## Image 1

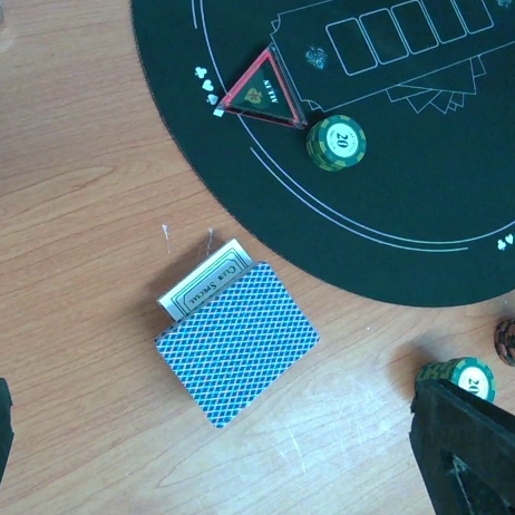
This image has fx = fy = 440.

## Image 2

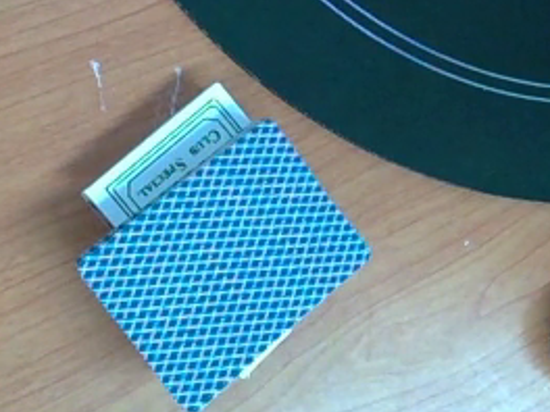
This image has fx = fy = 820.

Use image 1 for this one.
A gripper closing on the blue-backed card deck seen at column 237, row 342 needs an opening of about 8 cm.
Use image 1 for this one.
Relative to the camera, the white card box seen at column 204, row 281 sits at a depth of 28 cm.
